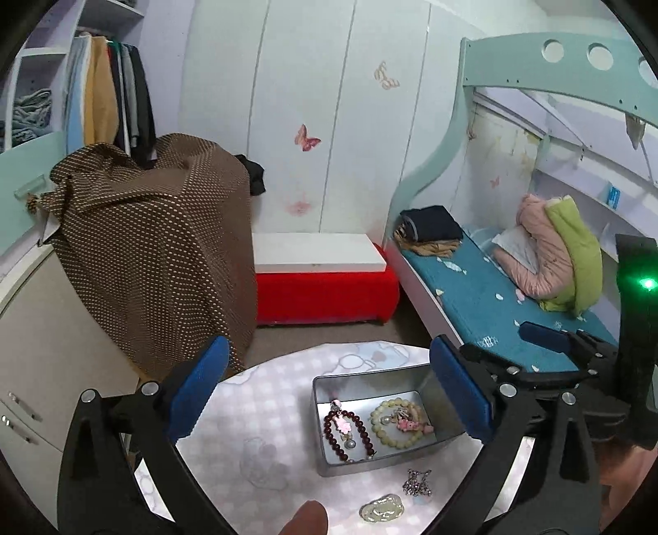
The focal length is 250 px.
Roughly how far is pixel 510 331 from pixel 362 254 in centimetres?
75.8

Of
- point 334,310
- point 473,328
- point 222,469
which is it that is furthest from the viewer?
point 334,310

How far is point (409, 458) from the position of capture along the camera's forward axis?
0.189 m

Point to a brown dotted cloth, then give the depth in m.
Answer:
[156, 247], 0.443 m

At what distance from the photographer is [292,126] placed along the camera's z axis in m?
1.024

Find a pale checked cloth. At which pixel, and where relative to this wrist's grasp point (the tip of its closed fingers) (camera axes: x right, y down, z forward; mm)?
(247, 412), offset (-93, 133, 112)

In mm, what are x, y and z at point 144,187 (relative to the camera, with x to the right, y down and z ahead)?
(-398, -167, 421)

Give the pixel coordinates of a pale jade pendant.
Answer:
(383, 510)

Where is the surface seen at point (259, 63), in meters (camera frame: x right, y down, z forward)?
(-0.308, -0.890, 0.820)

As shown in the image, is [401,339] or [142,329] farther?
[401,339]

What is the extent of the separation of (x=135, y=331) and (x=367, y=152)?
4.018 ft

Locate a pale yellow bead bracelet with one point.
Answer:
[401, 424]

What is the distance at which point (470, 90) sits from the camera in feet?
3.144

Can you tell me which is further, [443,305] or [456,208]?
[456,208]

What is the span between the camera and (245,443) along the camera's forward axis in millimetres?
210

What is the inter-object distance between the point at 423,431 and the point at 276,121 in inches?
46.92

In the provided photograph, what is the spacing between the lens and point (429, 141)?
3.780ft

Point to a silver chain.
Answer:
(418,484)

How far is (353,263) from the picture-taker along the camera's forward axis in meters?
1.123

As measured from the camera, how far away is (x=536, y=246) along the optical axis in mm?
972

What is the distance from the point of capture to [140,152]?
0.732m

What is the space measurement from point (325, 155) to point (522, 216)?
43.95 inches

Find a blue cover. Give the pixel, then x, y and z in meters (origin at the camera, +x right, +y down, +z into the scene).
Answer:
[494, 296], at (0.735, 0.142, 0.951)
